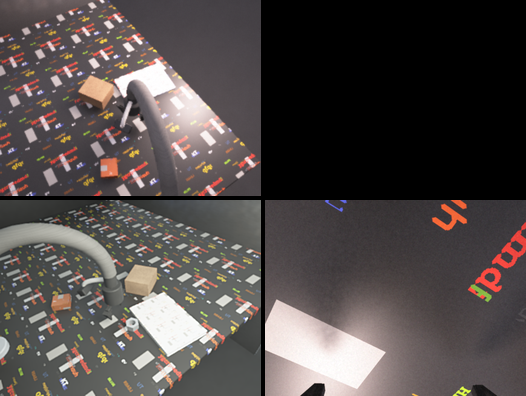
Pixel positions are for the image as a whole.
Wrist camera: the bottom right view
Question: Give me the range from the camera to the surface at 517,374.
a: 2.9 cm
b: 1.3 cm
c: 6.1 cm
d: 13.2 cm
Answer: d

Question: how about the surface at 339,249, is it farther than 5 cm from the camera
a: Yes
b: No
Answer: a

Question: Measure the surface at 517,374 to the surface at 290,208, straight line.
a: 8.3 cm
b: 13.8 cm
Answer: b

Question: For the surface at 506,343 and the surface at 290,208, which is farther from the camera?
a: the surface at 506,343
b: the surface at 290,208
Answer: a

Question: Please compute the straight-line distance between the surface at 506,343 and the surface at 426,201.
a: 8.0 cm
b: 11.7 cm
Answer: a

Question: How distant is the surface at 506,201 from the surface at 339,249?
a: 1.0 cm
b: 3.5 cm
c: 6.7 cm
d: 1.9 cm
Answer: c

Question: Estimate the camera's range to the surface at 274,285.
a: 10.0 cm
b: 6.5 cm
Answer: a

